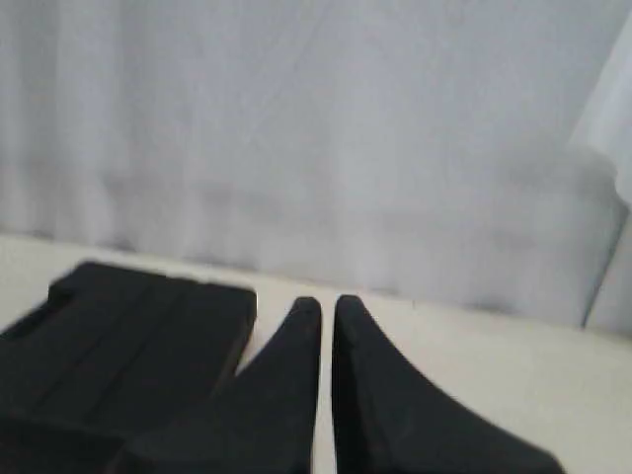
1. Could you check if the point at column 354, row 57 is closer to the camera than 0.3 m? Reply YES or NO.
NO
2. What depth does the camera see the point at column 159, row 302 at?
around 0.495 m
3. Estimate the true distance between the point at column 265, row 124 and the point at column 159, row 302.
around 0.269 m
4. I want to know how far the point at column 354, row 57 is from the point at column 234, row 71.
around 0.153 m
5. Report the depth value at the point at column 393, row 212.
around 0.650 m
